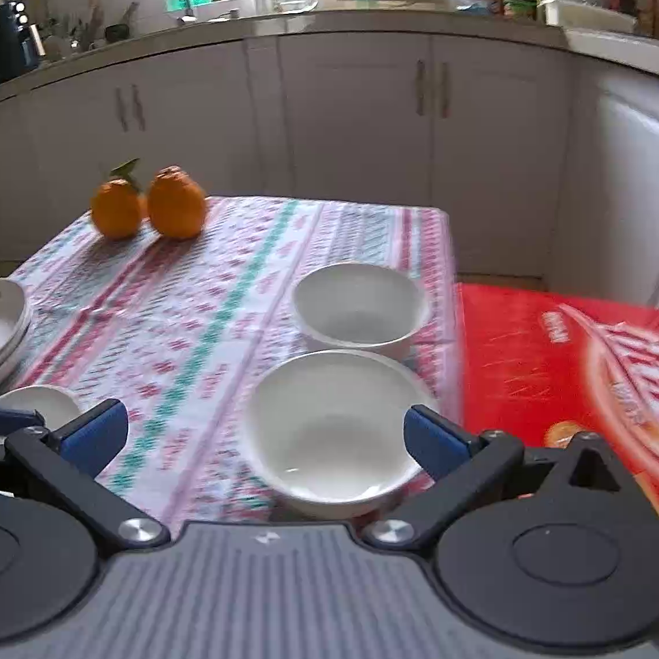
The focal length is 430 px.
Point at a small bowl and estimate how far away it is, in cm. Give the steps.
Position in the image: (344, 305)
Edges: (292, 301), (429, 317)
Apparent size = √((429 − 292)² + (317 − 301)²) = 138 px
Real size ≈ 10.5 cm
Distance from the camera = focal length × real size / apparent size = 430 × 10.5 / 138 = 32.7 cm
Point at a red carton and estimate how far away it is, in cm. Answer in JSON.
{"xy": [552, 368], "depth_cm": 30.6}
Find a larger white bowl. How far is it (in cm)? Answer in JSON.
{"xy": [322, 425], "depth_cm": 27.6}
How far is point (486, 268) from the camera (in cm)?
112.7
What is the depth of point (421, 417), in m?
0.116
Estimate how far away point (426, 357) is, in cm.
32.8
